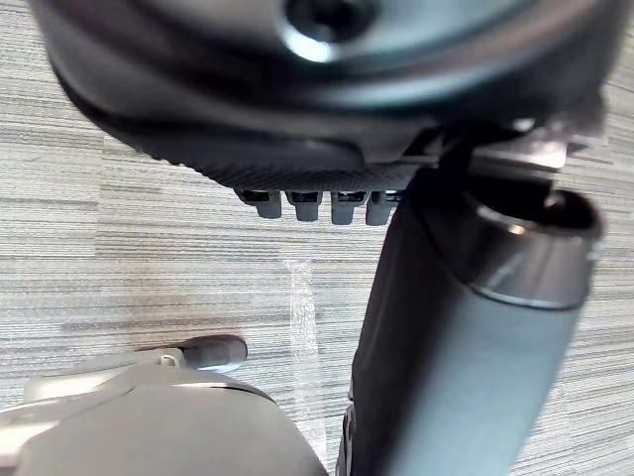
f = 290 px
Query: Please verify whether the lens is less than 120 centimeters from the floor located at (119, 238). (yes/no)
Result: yes
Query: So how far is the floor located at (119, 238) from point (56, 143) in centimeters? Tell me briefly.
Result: The straight-line distance between the floor located at (119, 238) and point (56, 143) is 19.0 centimeters.
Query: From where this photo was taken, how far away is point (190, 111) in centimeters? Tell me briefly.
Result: The distance between the lens and point (190, 111) is 4.5 centimeters.
